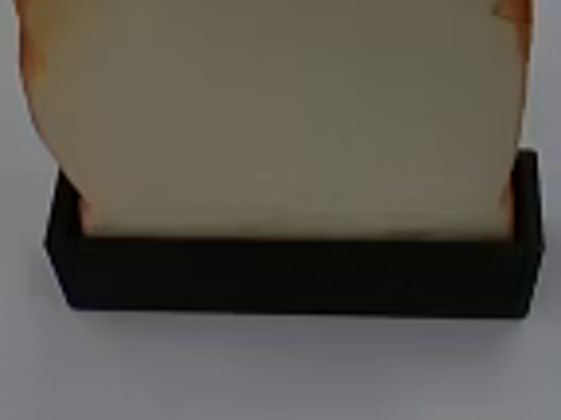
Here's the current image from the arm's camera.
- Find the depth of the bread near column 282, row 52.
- Around 246 mm.
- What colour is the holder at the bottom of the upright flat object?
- Black
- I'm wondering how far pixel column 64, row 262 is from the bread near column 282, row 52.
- Around 83 mm.
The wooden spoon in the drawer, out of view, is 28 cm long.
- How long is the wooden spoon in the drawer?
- 28 cm
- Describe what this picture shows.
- A pale, flat piece with browned edges, resembling a slice of bread, stands upright in a dark holder on a plain grey surface.
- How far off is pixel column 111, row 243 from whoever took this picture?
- Around 287 mm.
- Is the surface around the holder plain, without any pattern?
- Yes, it's plain
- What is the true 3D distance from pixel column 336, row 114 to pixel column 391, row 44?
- Around 22 mm.
